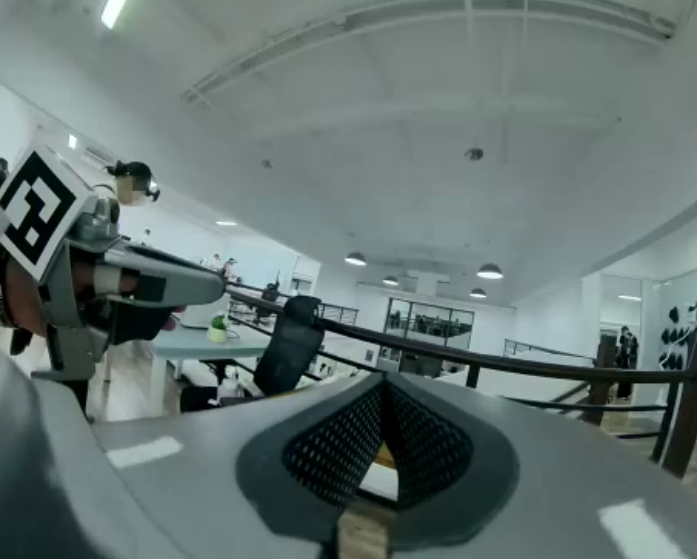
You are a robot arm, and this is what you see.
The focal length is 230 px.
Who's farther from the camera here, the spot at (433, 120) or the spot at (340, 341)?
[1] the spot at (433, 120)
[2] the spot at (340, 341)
[2] the spot at (340, 341)
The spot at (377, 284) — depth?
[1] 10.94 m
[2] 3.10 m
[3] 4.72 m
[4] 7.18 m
[4] 7.18 m
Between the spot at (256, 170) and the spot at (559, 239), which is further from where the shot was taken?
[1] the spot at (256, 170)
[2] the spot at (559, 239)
[1] the spot at (256, 170)
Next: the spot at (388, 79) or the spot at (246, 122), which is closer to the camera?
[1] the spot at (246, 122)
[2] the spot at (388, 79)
[2] the spot at (388, 79)
